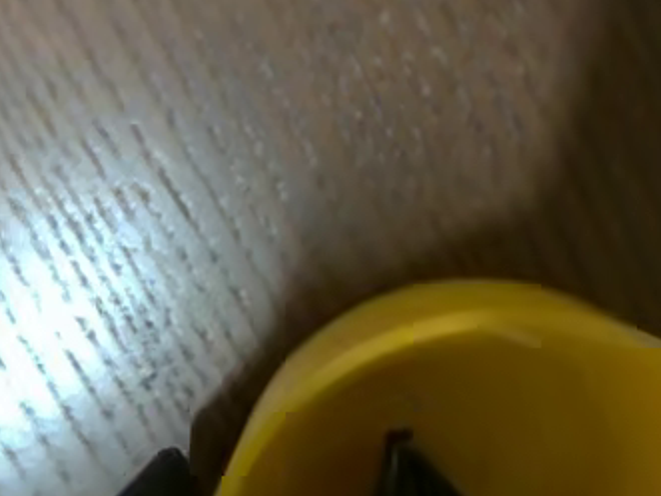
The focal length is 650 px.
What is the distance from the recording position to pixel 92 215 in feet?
0.304

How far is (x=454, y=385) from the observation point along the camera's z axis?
0.297ft

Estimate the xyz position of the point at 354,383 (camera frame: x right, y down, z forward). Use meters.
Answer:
(0.003, 0.019, 0.089)

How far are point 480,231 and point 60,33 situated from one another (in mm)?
65

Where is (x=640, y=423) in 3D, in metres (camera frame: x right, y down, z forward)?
(0.040, 0.023, 0.085)

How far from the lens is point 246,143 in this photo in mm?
91

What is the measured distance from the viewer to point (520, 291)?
0.088m

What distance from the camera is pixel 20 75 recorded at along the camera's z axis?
8.9 centimetres

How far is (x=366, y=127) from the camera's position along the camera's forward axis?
0.091 meters

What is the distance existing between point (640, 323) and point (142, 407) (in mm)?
75

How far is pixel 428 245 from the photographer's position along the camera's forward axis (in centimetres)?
9.4

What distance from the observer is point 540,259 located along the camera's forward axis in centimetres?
9.4

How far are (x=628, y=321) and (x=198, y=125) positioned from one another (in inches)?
2.67

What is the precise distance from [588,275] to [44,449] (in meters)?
0.087

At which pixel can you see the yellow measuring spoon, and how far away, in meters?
(546,441), 0.092 meters
